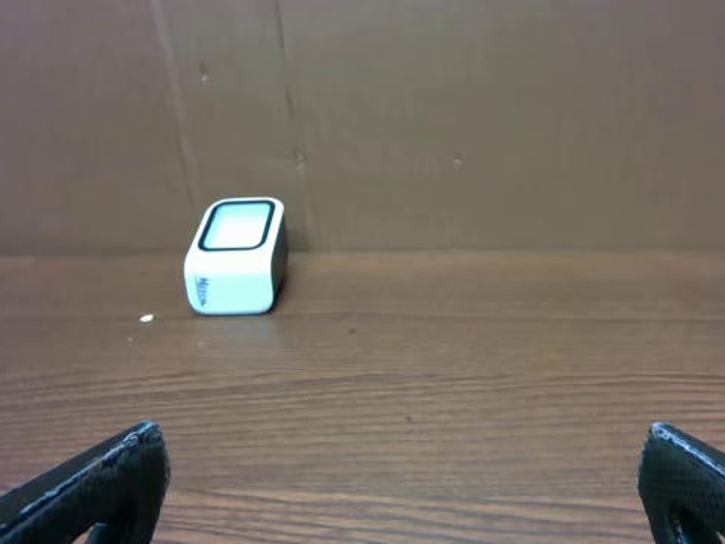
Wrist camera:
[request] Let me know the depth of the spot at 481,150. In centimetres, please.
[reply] 58 cm
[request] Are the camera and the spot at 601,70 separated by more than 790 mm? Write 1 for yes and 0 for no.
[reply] 0
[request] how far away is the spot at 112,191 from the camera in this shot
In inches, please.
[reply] 27 in
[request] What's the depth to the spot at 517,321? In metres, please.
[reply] 0.47 m
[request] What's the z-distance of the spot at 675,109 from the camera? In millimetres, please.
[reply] 518 mm
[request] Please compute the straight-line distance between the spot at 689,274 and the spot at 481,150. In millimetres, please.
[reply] 276 mm
